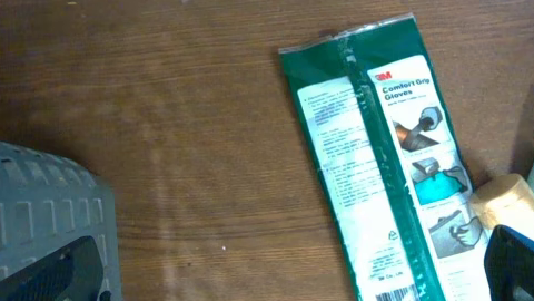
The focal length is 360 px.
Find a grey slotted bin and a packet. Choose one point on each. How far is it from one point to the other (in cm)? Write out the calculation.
Grey slotted bin: at (18, 200), depth ≈ 21.6 cm
Packet: at (368, 104), depth ≈ 34.2 cm
Gap across the image ≈ 24.9 cm
Depth gap = 34.2 − 21.6 = 12.6 cm
Distance = √(gap across the image² + depth gap²) = √(24.9² + 12.6²) = 27.9 cm
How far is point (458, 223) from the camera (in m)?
0.32
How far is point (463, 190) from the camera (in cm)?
32.3
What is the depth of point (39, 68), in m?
0.39
